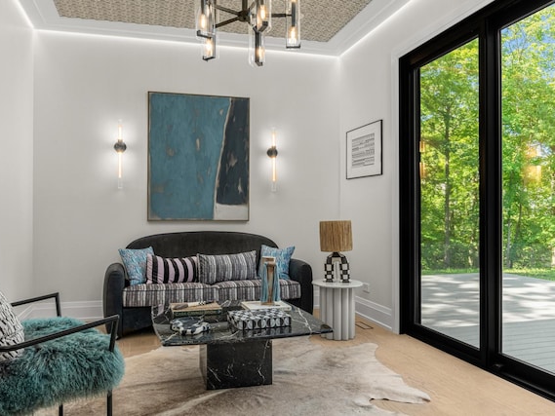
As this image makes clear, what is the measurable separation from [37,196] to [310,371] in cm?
321

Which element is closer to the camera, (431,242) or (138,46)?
(431,242)

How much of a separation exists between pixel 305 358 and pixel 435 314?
4.05 feet

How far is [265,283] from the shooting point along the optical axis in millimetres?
3188

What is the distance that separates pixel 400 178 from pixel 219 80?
225 centimetres

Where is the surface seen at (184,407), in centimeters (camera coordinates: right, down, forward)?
(-51, 109, 243)

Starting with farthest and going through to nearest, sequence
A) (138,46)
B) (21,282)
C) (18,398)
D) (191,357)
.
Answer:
(138,46), (21,282), (191,357), (18,398)

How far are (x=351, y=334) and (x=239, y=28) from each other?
3208 millimetres

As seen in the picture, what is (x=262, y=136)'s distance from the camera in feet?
16.7

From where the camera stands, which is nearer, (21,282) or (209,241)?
(21,282)

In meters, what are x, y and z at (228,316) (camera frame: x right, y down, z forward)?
(-0.30, 0.67, 2.79)

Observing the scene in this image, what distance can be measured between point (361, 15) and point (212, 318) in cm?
319

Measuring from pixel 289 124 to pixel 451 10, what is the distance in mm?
2150

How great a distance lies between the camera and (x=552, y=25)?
277 cm

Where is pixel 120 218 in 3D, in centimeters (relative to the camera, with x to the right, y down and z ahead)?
(-164, 11, 464)

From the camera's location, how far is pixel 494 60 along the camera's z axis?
317 centimetres

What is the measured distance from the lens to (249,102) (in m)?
5.01

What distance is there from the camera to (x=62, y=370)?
5.88 feet

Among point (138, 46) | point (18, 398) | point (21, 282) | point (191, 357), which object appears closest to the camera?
point (18, 398)

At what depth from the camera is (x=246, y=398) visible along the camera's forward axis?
2.56m

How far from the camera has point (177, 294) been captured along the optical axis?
13.0ft

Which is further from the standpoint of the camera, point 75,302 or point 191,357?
point 75,302

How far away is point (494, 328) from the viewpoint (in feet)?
10.2
